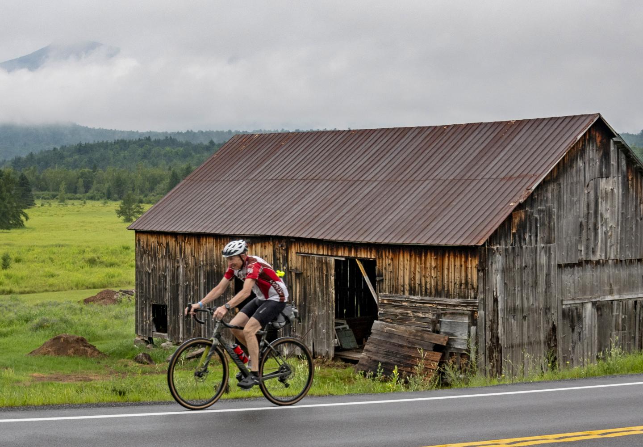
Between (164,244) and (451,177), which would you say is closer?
(451,177)

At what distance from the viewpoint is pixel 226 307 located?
392 inches

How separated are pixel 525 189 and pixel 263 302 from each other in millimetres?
9437

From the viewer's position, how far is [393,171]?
22.0m

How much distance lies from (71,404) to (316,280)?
10642 mm

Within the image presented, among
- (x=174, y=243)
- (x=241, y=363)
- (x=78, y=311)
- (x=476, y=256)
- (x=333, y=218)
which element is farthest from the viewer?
(x=78, y=311)

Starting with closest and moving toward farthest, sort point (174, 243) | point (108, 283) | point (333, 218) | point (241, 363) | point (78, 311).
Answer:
point (241, 363) < point (333, 218) < point (174, 243) < point (78, 311) < point (108, 283)

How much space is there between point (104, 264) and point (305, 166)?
31.9m

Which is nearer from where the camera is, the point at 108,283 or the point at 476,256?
the point at 476,256

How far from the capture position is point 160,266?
81.9 feet

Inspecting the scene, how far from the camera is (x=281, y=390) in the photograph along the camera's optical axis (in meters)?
10.6

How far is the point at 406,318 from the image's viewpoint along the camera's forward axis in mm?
18750

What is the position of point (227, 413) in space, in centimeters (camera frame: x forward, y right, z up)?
(988, -113, -227)

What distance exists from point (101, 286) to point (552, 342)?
30830 millimetres

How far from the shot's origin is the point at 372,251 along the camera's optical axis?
63.9 ft

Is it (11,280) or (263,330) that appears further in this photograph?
(11,280)

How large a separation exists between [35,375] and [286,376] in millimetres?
11890

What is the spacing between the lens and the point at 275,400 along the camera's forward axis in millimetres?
10430

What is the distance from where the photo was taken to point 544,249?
18.8 metres

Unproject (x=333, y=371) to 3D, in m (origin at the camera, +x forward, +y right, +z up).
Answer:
(19.55, 0.29, -3.51)

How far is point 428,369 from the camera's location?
57.4ft

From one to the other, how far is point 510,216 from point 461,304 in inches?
87.6

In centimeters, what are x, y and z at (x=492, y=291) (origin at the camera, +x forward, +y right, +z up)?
(1772, 369, -147)
